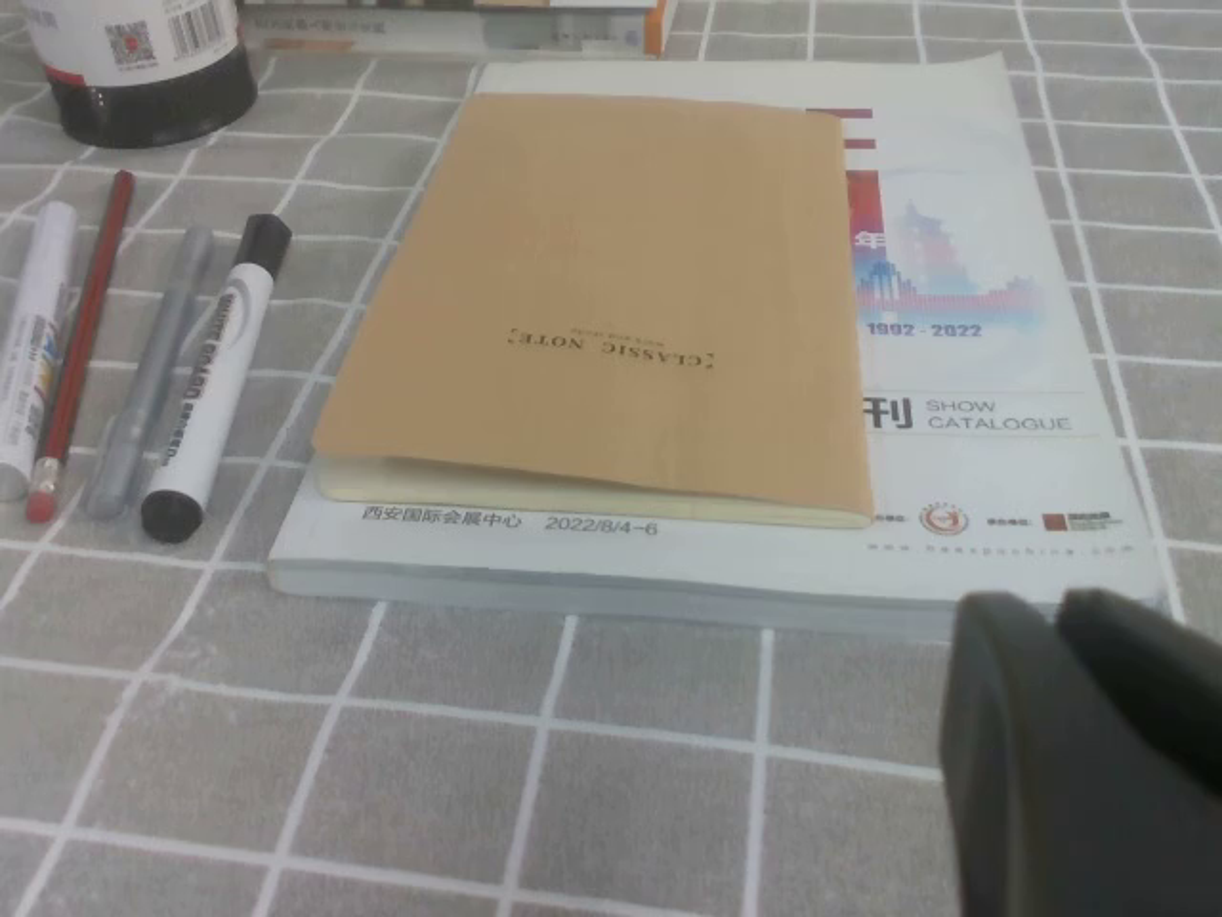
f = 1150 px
When passing the black cap at (264, 239) over to the brown notebook, does the object travel rightward in the photo?
yes
Trimming the picture from its right side, which would disappear sooner: the black cap at (264, 239) or the brown notebook?
the brown notebook
